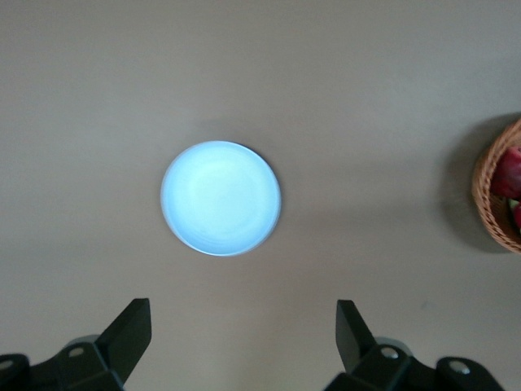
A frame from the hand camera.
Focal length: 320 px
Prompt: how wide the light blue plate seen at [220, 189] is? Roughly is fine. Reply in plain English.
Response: The light blue plate seen at [220, 189] is approximately 204mm in width.

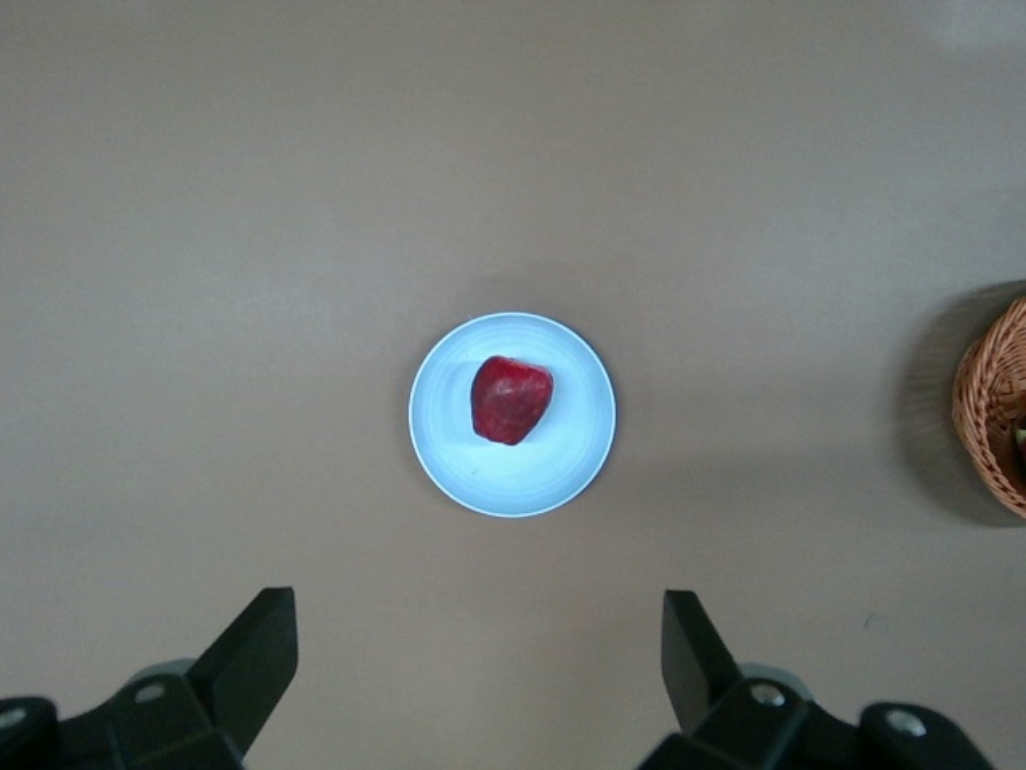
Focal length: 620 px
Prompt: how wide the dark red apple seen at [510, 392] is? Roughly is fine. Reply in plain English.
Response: The dark red apple seen at [510, 392] is approximately 66mm in width.

